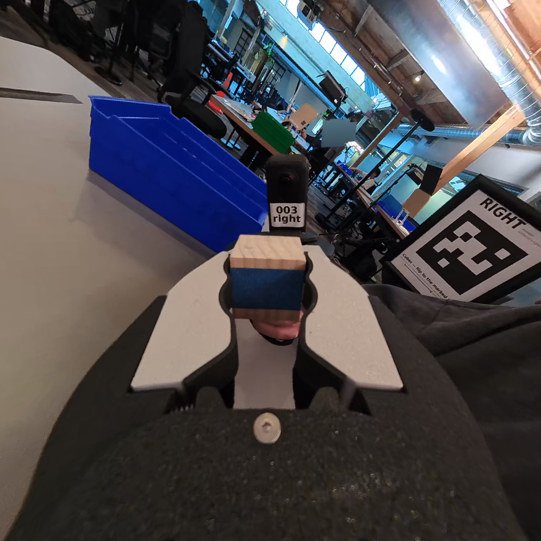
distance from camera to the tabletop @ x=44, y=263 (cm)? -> 22.8cm.
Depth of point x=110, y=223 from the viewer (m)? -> 0.310m.
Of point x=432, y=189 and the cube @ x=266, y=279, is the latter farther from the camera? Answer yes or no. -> No.
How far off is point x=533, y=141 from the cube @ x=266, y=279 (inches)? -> 194.4in.
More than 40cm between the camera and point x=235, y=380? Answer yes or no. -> No.
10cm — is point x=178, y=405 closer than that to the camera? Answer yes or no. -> Yes.
